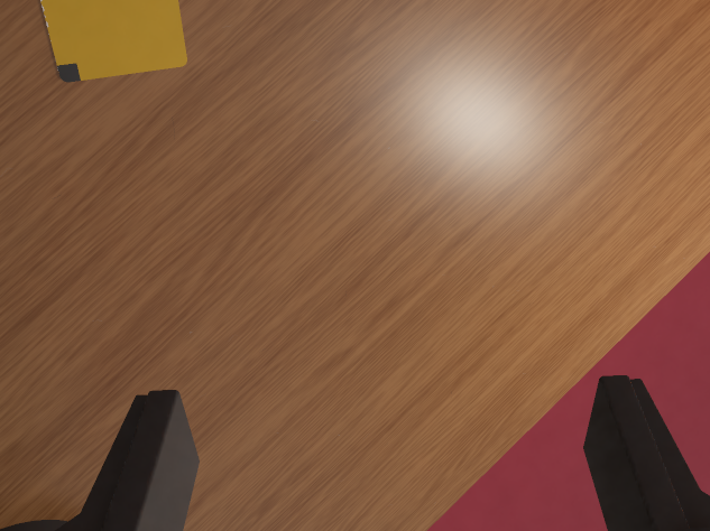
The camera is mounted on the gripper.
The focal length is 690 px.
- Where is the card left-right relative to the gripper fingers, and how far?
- left: 11.4 centimetres
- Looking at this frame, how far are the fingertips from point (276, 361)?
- 31.2 centimetres
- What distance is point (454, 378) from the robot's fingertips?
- 40.5 centimetres
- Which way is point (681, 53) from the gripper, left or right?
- right
